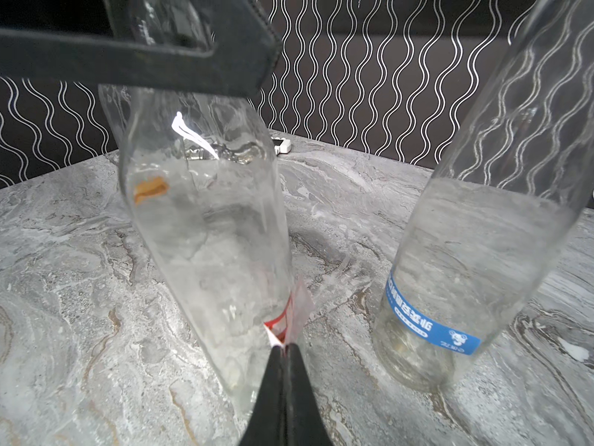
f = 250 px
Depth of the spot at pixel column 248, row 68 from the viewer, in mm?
roughly 67 millimeters

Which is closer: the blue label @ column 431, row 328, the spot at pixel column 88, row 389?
the blue label @ column 431, row 328

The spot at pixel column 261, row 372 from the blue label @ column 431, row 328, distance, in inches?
roughly 4.7 inches

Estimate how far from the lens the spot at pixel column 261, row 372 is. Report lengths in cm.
roughly 17.7 centimeters

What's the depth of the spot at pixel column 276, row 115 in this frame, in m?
roughly 0.724 meters

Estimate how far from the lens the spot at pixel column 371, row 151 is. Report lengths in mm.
roughly 626 millimeters

